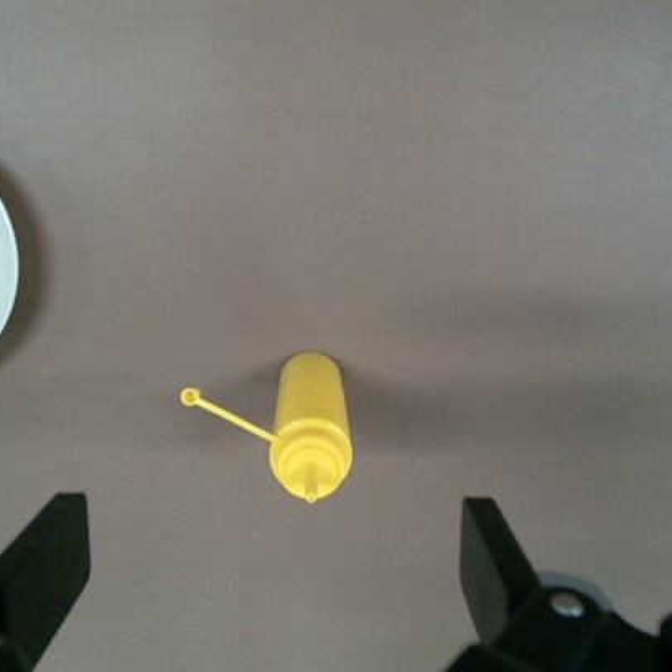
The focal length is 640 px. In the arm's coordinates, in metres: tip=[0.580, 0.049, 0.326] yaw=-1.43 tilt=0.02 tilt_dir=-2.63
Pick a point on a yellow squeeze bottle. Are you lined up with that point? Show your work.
Yellow squeeze bottle: pixel (312, 453)
Where the gripper would land: (300, 299)
Gap right in the picture ≈ 0.008 m
Gap up in the picture ≈ -0.060 m
Picture right, in the arm's axes = (cos(yaw), sin(yaw)) = (cos(-1.43), sin(-1.43)) = (0.140, -0.990)
Picture up, in the arm's axes = (-sin(yaw), cos(yaw)) = (0.990, 0.140)
Move = gap right × picture right + gap up × picture up = 0.008 × (0.140, -0.990) + (-0.060) × (0.990, 0.140) = (-0.058, -0.016) m
Goal = tip + move = (0.580, 0.049) + (-0.058, -0.016) = (0.522, 0.033) m
Distance to move = √((-0.058)² + (-0.016)²) = 0.060 m
Lined up (within 0.02 m)? 0.060 ≥ 0.02, so no
